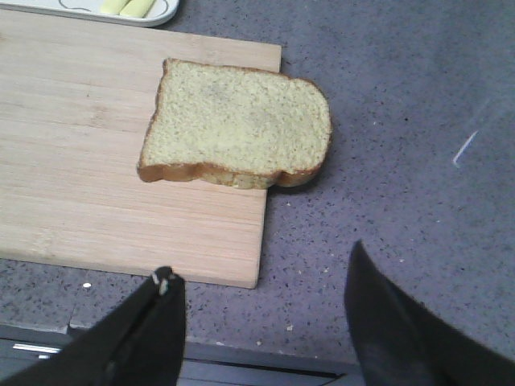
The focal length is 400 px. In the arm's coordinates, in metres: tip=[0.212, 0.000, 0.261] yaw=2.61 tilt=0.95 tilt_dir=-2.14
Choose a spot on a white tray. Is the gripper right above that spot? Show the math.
White tray: at (81, 12)
Where the gripper would land: (251, 374)
Gap right in the picture: about -0.166 m
Gap up in the picture: about 0.321 m
Picture right, in the arm's axes = (cos(yaw), sin(yaw)) = (cos(2.61), sin(2.61)) = (-0.862, 0.507)
Picture up, in the arm's axes = (-sin(yaw), cos(yaw)) = (-0.507, -0.862)
Move = gap right * picture right + gap up * picture up = -0.166 * (-0.862, 0.507) + 0.321 * (-0.507, -0.862) = (-0.020, -0.361) m
Goal = tip + move = (0.212, 0.000) + (-0.020, -0.361) = (0.192, -0.361) m
Length of the move = sqrt((-0.020)^2 + (-0.361)^2) = 0.362 m
Lined up (within 0.02 m)? 0.362 >= 0.02, so no
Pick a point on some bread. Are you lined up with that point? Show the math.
Bread: at (233, 126)
Where the gripper would land: (251, 374)
Gap right in the picture: about -0.014 m
Gap up in the picture: about 0.169 m
Picture right, in the arm's axes = (cos(yaw), sin(yaw)) = (cos(2.61), sin(2.61)) = (-0.862, 0.507)
Picture up, in the arm's axes = (-sin(yaw), cos(yaw)) = (-0.507, -0.862)
Move = gap right * picture right + gap up * picture up = -0.014 * (-0.862, 0.507) + 0.169 * (-0.507, -0.862) = (-0.074, -0.153) m
Goal = tip + move = (0.212, 0.000) + (-0.074, -0.153) = (0.138, -0.153) m
Length of the move = sqrt((-0.074)^2 + (-0.153)^2) = 0.170 m
Lined up (within 0.02 m)? 0.170 >= 0.02, so no
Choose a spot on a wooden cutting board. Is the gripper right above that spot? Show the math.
Wooden cutting board: at (79, 80)
Where the gripper would land: (251, 374)
Gap right in the picture: about -0.148 m
Gap up in the picture: about 0.228 m
Picture right, in the arm's axes = (cos(yaw), sin(yaw)) = (cos(2.61), sin(2.61)) = (-0.862, 0.507)
Picture up, in the arm's axes = (-sin(yaw), cos(yaw)) = (-0.507, -0.862)
Move = gap right * picture right + gap up * picture up = -0.148 * (-0.862, 0.507) + 0.228 * (-0.507, -0.862) = (0.012, -0.272) m
Goal = tip + move = (0.212, 0.000) + (0.012, -0.272) = (0.224, -0.272) m
Length of the move = sqrt(0.012^2 + (-0.272)^2) = 0.272 m
Lined up (within 0.02 m)? 0.272 >= 0.02, so no
